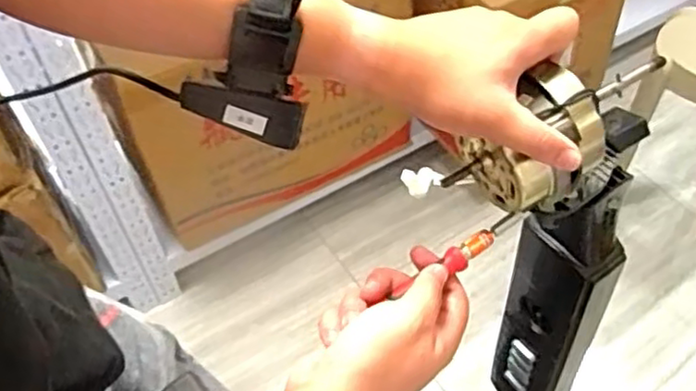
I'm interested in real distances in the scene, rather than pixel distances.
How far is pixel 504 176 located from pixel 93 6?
0.815 ft

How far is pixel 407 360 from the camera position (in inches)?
14.18

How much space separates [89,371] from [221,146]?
2.821 ft

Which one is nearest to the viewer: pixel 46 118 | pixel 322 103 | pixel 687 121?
pixel 46 118

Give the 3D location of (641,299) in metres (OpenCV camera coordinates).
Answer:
(0.687, 0.245, 1.536)

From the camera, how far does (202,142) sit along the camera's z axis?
4.328 feet

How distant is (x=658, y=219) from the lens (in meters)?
1.657

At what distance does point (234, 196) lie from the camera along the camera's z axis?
1450mm

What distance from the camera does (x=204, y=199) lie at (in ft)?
4.643

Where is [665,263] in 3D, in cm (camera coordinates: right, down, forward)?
(77.4, 16.7, 159.4)

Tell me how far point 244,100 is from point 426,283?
150mm

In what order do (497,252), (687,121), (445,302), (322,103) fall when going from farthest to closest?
(687,121) → (497,252) → (322,103) → (445,302)

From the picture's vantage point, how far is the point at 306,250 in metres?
1.647

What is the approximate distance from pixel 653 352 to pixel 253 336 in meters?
0.882

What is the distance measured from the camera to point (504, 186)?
0.432 m

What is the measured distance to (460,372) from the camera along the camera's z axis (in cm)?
139.0

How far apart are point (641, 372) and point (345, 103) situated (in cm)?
85.9

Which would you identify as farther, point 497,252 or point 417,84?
point 497,252

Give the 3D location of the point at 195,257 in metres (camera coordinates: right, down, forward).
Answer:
(-0.328, 0.136, 1.536)

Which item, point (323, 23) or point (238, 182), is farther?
point (238, 182)

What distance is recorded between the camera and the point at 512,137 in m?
0.388

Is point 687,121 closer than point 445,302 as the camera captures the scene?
No

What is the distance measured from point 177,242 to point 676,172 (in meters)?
1.261
